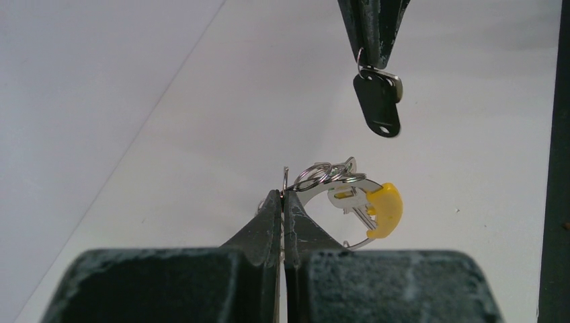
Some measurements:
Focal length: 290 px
If I'm looking through this camera, how far away is the key at (378, 102) in inches? Write 'missing' for anything that's not in the picture.
5.9 inches.

At which pixel can you see the yellow strip, and how far away, in inches? Write 'missing' for anything that's not in the picture.
(386, 209), 6.9 inches

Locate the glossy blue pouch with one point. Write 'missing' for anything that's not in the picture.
missing

